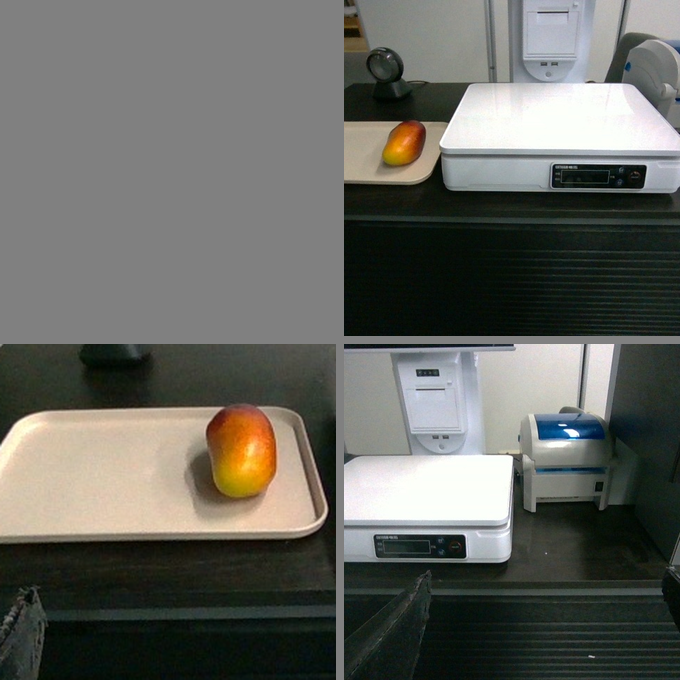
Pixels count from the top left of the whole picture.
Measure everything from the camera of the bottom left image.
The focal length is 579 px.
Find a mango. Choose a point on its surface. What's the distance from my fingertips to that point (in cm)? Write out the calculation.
Where the fingertips would meet: pixel (271, 597), depth ≈ 10.0 cm
Mango: pixel (242, 451), depth ≈ 47.1 cm
Ahead = object depth - fingertip depth = 47.1 - 10.0 = 37.1 cm
Right of the fingertips ≈ 0.8 cm
Down from the fingertips ≈ -3.6 cm
Total distance = sqrt(ahead^2 + right^2 + down^2) = sqrt(37.1^2 + 0.8^2 + (-3.6)^2) = 37.3 cm
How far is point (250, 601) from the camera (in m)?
0.401
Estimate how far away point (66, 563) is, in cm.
43.1
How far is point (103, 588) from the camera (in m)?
0.407
